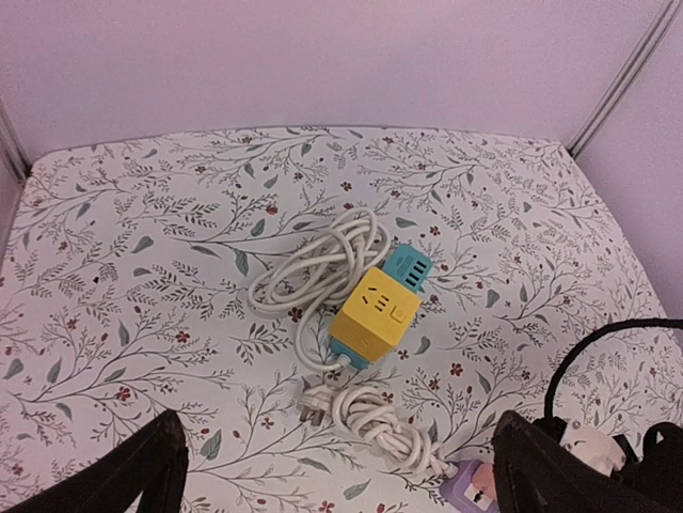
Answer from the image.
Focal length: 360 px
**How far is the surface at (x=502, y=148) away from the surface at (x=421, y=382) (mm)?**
522

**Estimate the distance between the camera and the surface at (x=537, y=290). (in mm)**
487

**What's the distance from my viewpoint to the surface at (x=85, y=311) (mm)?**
345

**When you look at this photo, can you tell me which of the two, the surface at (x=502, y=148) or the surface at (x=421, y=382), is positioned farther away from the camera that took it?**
surface at (x=502, y=148)

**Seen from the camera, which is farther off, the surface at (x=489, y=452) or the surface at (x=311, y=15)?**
surface at (x=311, y=15)

